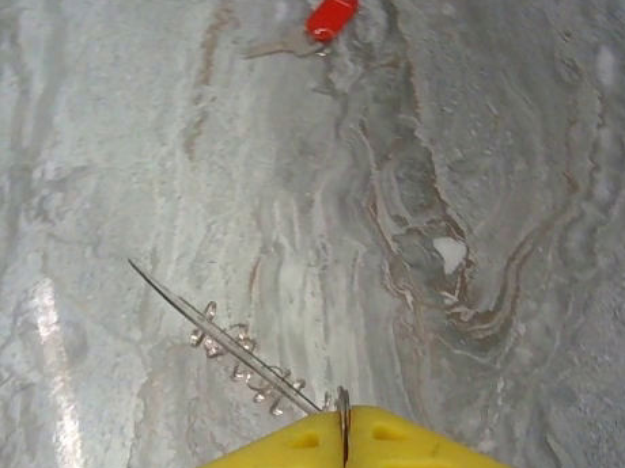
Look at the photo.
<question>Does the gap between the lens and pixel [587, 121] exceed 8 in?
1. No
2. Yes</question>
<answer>2. Yes</answer>
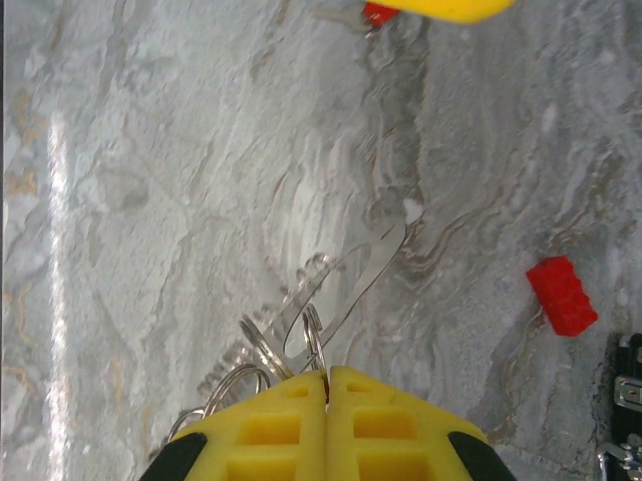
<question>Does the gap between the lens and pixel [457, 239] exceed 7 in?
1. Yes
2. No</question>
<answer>1. Yes</answer>
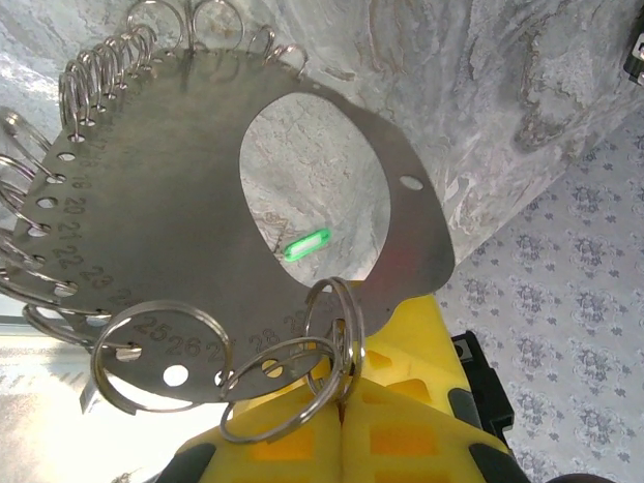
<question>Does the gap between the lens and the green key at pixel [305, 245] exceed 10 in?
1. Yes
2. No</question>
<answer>1. Yes</answer>
